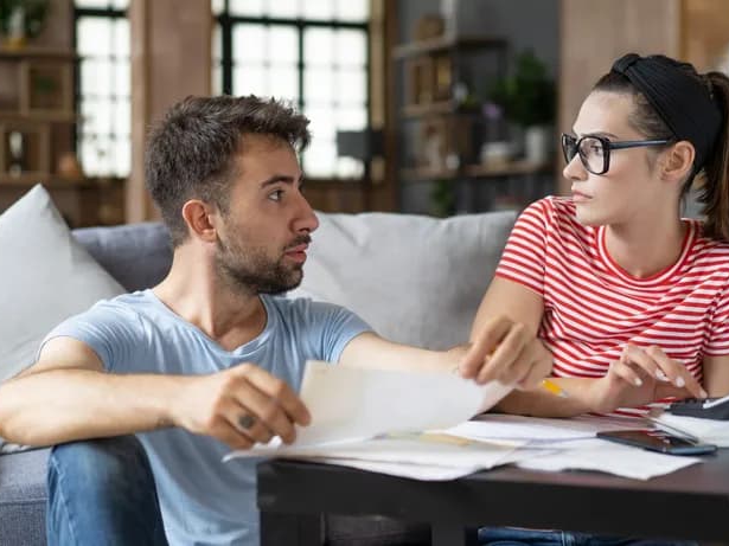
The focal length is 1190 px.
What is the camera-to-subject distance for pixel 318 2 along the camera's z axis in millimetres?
10781

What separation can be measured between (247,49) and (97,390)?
954 cm

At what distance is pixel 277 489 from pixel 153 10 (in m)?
4.90

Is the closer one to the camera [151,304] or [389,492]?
[389,492]

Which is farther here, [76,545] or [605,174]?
[605,174]

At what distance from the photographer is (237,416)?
3.78 ft

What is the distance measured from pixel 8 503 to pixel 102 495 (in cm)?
88

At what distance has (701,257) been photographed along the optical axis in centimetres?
191

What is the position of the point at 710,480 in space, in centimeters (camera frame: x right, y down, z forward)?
(34, 20, 115)

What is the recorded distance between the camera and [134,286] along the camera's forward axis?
2.75m

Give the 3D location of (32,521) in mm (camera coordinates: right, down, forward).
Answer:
(-580, 435, 2096)

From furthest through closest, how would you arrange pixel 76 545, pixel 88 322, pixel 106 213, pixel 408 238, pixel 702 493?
pixel 106 213
pixel 408 238
pixel 88 322
pixel 76 545
pixel 702 493

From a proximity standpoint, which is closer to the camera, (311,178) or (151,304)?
(151,304)

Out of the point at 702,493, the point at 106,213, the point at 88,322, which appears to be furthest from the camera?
the point at 106,213

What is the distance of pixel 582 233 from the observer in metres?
1.99

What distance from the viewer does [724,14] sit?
21.5 feet

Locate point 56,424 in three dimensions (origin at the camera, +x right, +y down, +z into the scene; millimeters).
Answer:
(-351, 173, 1366)

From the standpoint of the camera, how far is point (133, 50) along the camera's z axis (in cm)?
592

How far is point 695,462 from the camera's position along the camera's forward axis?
1.25m

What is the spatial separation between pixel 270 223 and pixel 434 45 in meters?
8.09

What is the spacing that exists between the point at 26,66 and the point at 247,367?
8888 mm

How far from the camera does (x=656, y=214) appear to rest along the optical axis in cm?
190

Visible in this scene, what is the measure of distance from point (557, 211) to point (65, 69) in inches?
325
